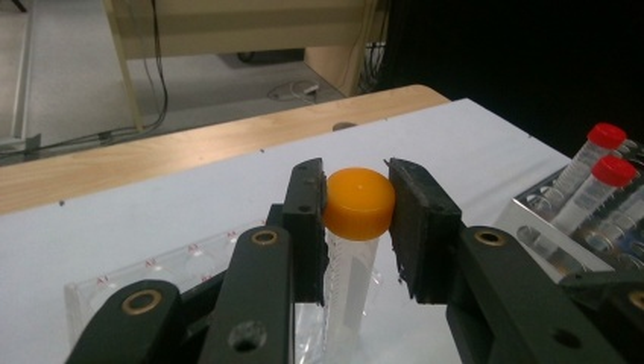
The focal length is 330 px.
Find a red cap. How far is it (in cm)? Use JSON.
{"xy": [614, 170], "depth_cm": 21.2}
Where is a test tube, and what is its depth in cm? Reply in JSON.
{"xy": [606, 137], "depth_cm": 24.8}
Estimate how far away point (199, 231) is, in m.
0.296
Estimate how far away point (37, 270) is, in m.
0.248
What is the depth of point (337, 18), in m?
1.657
